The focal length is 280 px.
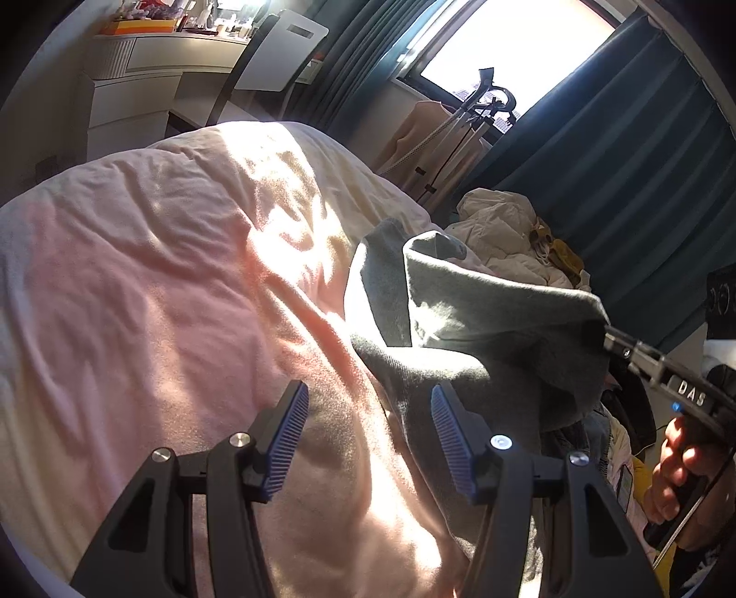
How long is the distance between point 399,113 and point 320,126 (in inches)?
17.09

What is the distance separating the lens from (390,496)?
0.592ft

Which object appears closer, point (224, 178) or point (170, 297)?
point (170, 297)

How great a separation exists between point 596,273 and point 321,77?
5.986 feet

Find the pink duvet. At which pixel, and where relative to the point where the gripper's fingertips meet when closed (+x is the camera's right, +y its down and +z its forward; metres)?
(161, 276), offset (-0.158, -0.062, 0.041)

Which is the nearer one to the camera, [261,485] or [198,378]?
[261,485]

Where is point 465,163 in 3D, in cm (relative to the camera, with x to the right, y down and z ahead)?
(47.6, -72.6, 116.7)

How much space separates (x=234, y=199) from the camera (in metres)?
0.255

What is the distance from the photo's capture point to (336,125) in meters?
1.264

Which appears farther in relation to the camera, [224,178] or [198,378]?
[224,178]

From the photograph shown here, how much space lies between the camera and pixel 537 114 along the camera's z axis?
34.20 inches

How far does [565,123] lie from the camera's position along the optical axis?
2.727 feet

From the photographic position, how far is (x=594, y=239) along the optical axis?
1061mm

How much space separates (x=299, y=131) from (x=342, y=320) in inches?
13.95

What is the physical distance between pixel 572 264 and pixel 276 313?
1145 millimetres

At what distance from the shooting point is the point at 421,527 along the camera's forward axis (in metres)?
0.175

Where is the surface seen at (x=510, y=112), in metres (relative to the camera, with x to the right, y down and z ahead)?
(0.523, -0.735, 0.731)

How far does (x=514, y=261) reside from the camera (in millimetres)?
895
